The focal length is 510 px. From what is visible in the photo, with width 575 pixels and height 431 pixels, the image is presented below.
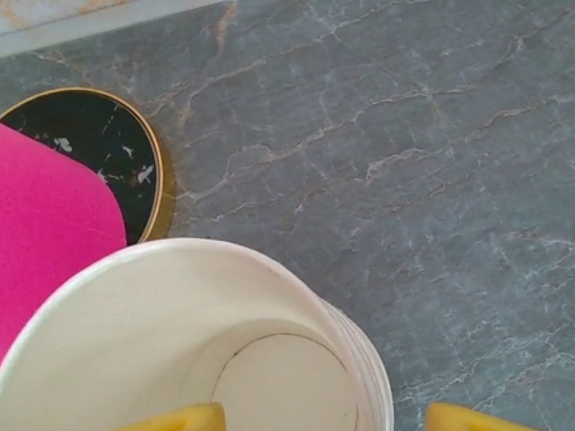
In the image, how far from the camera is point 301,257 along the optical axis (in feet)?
1.029

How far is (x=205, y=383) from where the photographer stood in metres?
0.210

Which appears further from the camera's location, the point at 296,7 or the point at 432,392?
the point at 296,7

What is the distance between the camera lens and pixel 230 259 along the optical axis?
0.433 ft

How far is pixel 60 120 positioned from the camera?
1.175 ft

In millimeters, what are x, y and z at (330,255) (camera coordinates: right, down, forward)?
(27, 25, 310)

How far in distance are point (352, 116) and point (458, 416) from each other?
0.894 feet

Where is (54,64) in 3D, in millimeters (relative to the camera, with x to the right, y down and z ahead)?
(-176, -114, 403)

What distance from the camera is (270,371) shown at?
21.6 centimetres

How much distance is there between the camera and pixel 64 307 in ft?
0.409

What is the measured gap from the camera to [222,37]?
0.376 metres

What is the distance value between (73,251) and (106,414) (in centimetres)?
4.9

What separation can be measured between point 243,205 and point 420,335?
0.450ft

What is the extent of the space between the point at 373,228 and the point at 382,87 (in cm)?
9.6

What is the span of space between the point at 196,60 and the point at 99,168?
104 millimetres

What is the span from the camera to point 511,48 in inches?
12.76

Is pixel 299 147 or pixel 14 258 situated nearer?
pixel 14 258

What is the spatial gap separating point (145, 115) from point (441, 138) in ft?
0.672

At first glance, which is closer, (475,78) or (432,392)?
(432,392)

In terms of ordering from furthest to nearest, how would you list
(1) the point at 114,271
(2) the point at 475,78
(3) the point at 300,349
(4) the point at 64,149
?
1. (4) the point at 64,149
2. (2) the point at 475,78
3. (3) the point at 300,349
4. (1) the point at 114,271

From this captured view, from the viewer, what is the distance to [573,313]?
26.9 centimetres

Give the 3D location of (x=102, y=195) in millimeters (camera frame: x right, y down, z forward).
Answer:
(-64, -7, 182)

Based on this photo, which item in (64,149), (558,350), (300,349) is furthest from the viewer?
(64,149)
